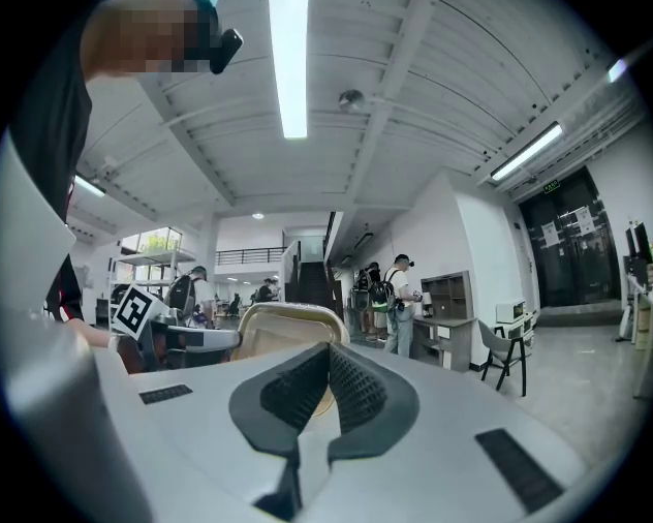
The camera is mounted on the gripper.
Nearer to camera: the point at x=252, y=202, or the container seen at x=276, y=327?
The container seen at x=276, y=327.
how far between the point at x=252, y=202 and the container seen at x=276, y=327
2.92 meters.
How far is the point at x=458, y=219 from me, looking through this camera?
1.81 meters.
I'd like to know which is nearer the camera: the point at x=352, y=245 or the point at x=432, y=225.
The point at x=432, y=225.
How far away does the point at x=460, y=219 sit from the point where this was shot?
1.77 meters.
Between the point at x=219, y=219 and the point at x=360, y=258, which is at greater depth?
The point at x=360, y=258.
